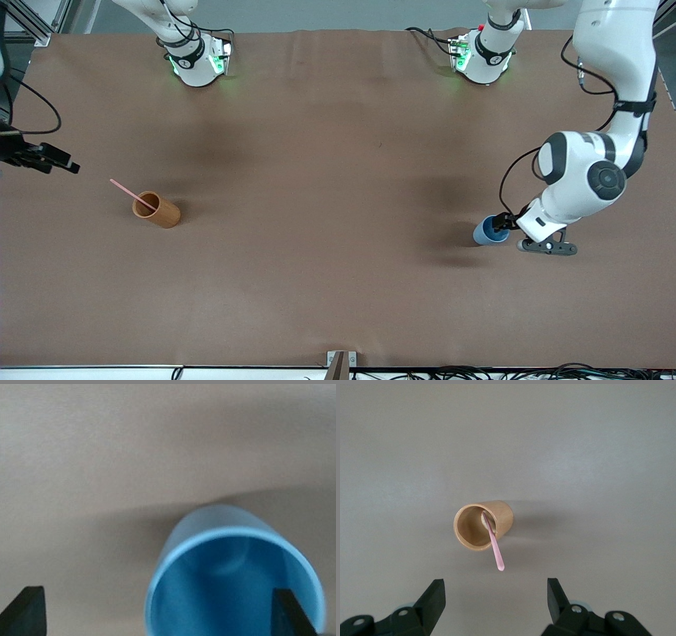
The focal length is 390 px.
How far is the blue cup at [230, 611] laterally from where the fingertips are, in centimeters? Roughly is fine. Answer in JSON. Positive means right.
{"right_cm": 4}
How far above or below the gripper's pointing line does the blue cup at [230, 611] sit in the in-hand camera, in centimeters? Roughly is fine. Answer in JSON. Positive means up.
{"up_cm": -3}
How far in front of the end effector tip, along its axis, is the blue cup at [230, 611], in centimeters? Roughly is fine. Answer in JSON.
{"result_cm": 6}
